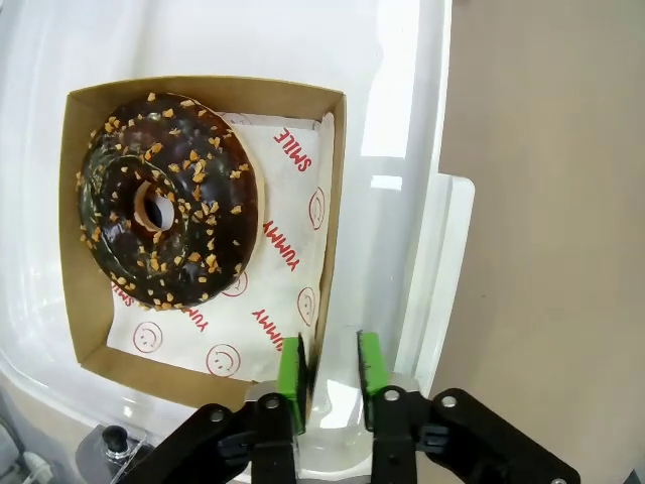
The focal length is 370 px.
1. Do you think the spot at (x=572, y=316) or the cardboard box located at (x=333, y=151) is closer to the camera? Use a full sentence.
Between the spot at (x=572, y=316) and the cardboard box located at (x=333, y=151), the lens is nearest to the cardboard box located at (x=333, y=151).
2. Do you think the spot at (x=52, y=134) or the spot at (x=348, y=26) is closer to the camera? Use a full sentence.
The spot at (x=52, y=134) and the spot at (x=348, y=26) differ in depth, and the closer of them is the spot at (x=348, y=26).
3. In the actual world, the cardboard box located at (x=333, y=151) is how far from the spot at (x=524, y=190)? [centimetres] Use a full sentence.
The spot at (x=524, y=190) lies at a distance from the cardboard box located at (x=333, y=151) of about 9.5 centimeters.
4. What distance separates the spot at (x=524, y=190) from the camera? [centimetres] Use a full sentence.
The range from the camera to the spot at (x=524, y=190) is 15.5 centimeters.
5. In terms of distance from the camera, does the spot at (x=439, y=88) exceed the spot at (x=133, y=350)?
No
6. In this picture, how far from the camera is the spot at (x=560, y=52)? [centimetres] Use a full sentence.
The estimated depth of the spot at (x=560, y=52) from the camera is 13.7 centimeters.
